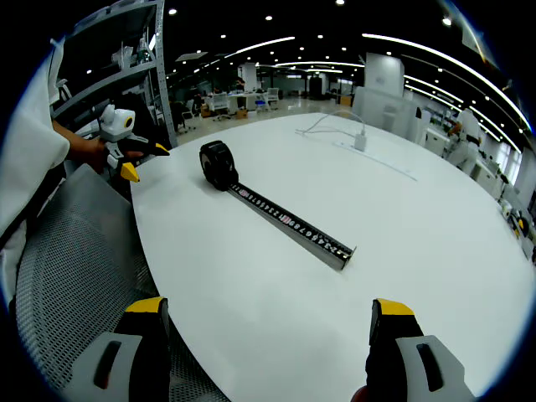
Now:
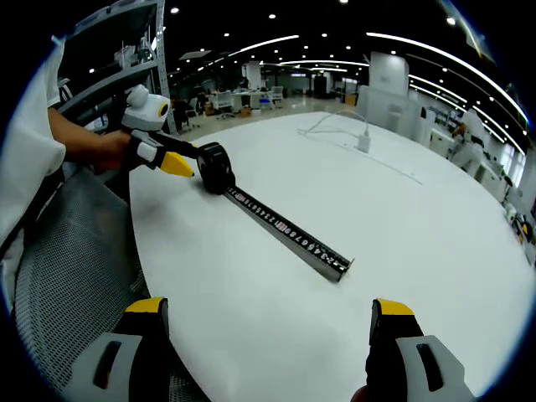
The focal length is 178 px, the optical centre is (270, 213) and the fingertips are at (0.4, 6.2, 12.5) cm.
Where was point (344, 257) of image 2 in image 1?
[347, 246]
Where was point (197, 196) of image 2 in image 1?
[201, 192]
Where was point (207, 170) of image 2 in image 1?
[211, 167]
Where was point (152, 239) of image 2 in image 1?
[155, 235]
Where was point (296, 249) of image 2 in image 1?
[300, 240]
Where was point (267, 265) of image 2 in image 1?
[273, 255]
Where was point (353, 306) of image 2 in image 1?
[356, 293]
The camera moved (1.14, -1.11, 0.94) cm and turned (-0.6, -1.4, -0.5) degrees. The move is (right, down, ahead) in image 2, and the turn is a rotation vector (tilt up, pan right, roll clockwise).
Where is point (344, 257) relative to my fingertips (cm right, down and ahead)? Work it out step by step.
Match in image 1: (347, 246)
Lens distortion: small
With the camera's turn undone = (347, 246) rotated by (0.6, 1.4, 0.5) degrees = (352, 245)
Disparity in y = 245 - 257 = -12 px
Pixels from centre = 245 - 213 = 32 px
Depth = (focal length · move down - pixels from centre · move ahead) / disparity = (178 · (-1.11) - 32 · 0.94) / (-12) = (-197.58 - 30.08) / (-12) = -227.66 / (-12) = 19.0 cm
Right of the camera ≈ 8.6 cm
Down from the camera ≈ 5.2 cm
Offset = (right, down, depth) - fingertips = (8.6, 5.2, 19.0) - (0.4, 6.2, 12.5) = (8.2, -1.0, 6.5) cm
Would the fingertips close on that exact spot? no
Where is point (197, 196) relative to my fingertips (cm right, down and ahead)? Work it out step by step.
Match in image 1: (201, 192)
Lens distortion: small
With the camera's turn undone = (201, 192) rotated by (0.6, 1.4, 0.5) degrees = (206, 190)
Disparity in x = 206 - 197 = 9 px, too small to triangulate
Estimated depth ≈ 30.0 cm
Right of the camera ≈ -13.1 cm
Down from the camera ≈ -3.0 cm
Offset = (right, down, depth) - fingertips = (-13.1, -3.0, 30.0) - (0.4, 6.2, 12.5) = (-13.5, -9.2, 17.5) cm
Would the fingertips close on that exact spot? no
